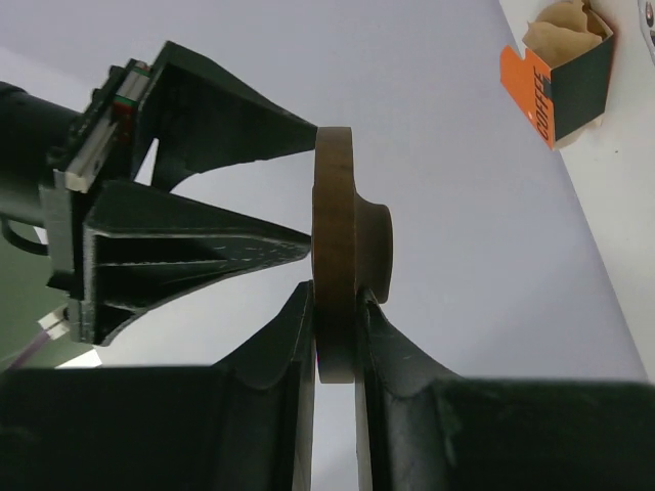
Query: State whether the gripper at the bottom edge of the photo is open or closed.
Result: Closed around a brown object
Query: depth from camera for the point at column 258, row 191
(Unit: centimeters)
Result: It's 67.0 cm away.
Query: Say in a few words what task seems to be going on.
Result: Handling a brown object with two grippers
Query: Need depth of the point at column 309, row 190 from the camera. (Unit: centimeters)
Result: That's 66.0 cm.
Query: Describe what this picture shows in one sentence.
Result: Two dark robot grippers meet at a brown object with a round raised part, above a pale surface where a small orange and dark box marked "COFFEE" sits.
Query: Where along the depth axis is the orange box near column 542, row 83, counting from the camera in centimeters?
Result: It's 38.0 cm away.
